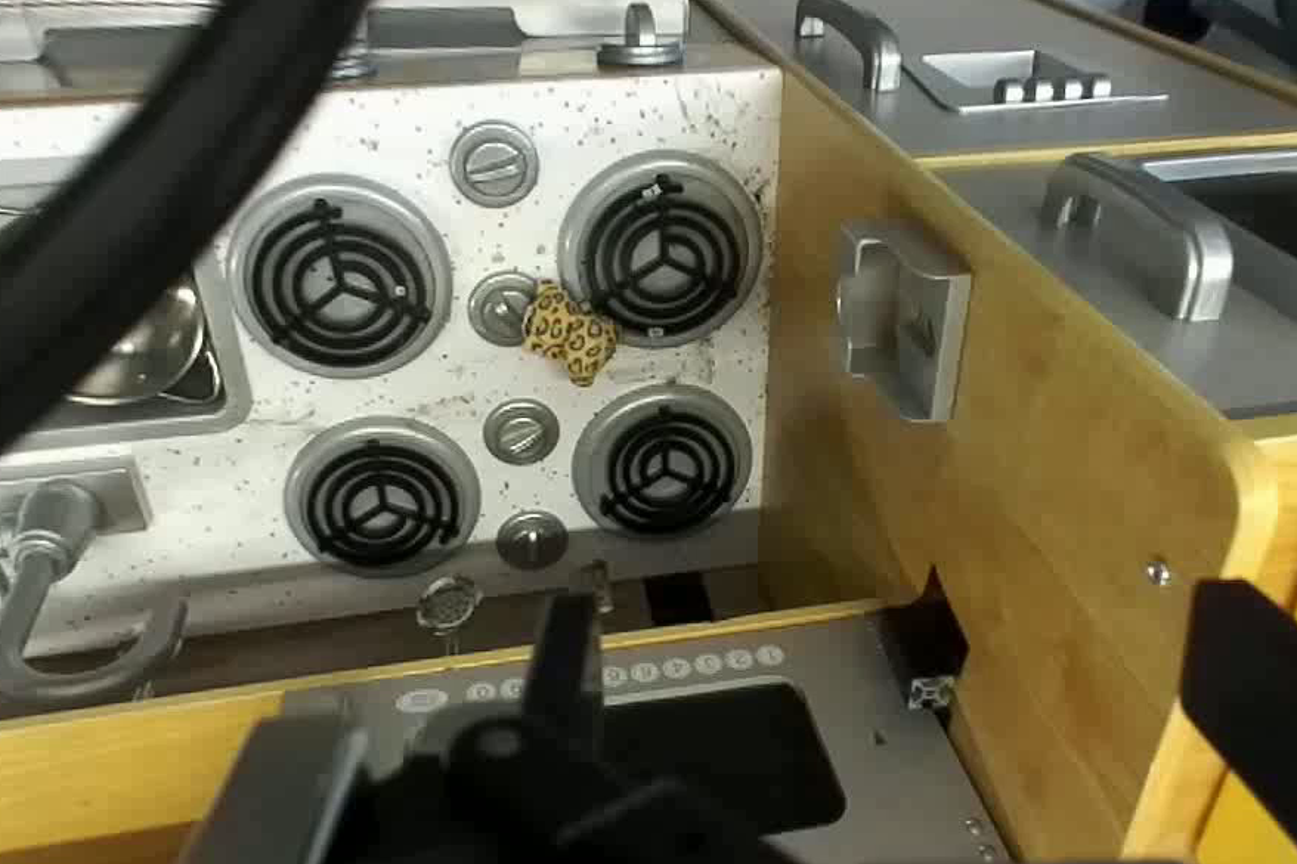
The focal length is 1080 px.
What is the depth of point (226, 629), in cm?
80.9
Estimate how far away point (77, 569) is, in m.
0.757
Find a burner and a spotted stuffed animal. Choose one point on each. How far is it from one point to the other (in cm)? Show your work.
Burner: at (661, 234), depth: about 69.9 cm
Spotted stuffed animal: at (569, 334), depth: about 72.8 cm
Difference in the image plane: about 8.7 cm
Depth difference = 72.8 - 69.9 = 2.9 cm
Total distance = sqrt(difference in the image plane^2 + depth difference^2) = sqrt(8.7^2 + 2.9^2) = 9.2 cm
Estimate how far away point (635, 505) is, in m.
0.818
